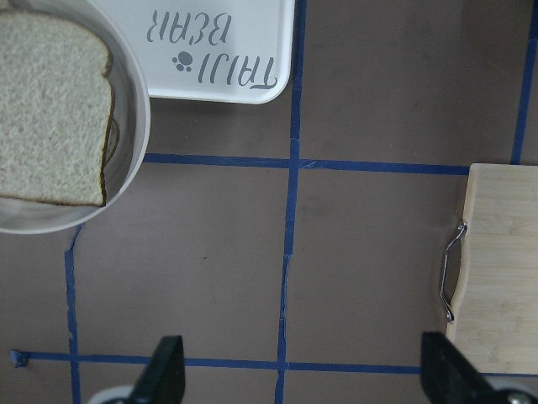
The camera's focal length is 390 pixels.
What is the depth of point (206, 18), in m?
0.386
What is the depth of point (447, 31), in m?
0.391
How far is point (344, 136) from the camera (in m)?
0.410
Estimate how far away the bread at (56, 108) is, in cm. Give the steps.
Physical size ~ 12.3 cm
Edges: (56, 17), (56, 204)
Size in the image = 204 - 17 = 187 px
Distance from the camera = focal length * physical size / size in the image = 390 * 12.3 / 187 = 25.7 cm
